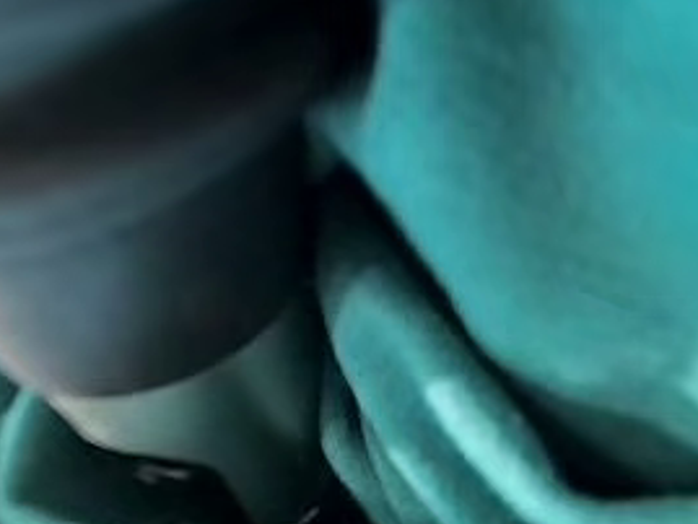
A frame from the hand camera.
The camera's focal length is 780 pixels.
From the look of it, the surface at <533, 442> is 59 mm from the camera.
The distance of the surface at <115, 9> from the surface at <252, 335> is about 27 mm.
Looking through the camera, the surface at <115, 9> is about 57 mm away.
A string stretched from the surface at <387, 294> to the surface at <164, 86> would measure 24 mm.
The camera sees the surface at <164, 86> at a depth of 62 mm.
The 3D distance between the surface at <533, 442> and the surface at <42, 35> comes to 45 mm.
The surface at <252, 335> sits 68 mm from the camera.
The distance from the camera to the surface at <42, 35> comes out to 57 mm.
